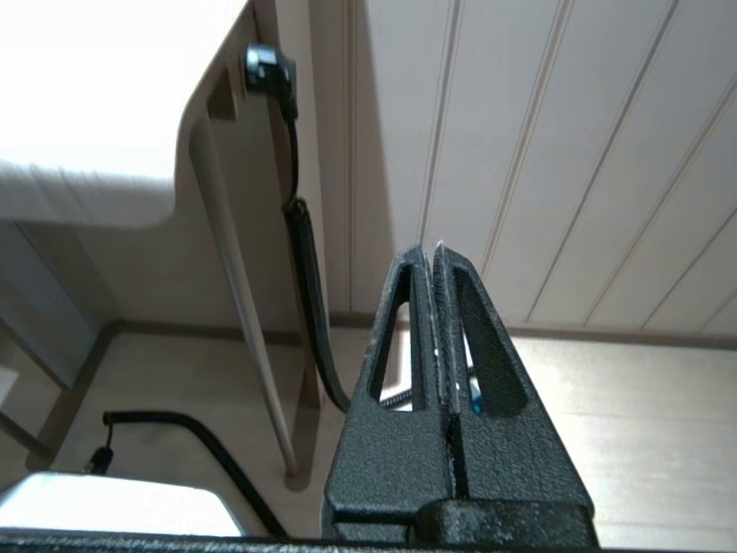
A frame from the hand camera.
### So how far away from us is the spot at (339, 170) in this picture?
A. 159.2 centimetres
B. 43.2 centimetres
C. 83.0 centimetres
C.

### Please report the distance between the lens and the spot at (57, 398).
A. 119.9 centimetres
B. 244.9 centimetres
A.

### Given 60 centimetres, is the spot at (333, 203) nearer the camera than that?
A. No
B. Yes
A.

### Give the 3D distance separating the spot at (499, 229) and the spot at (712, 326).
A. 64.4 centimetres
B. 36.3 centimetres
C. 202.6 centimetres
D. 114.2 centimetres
A.

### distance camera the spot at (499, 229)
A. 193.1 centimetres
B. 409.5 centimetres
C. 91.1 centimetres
C.

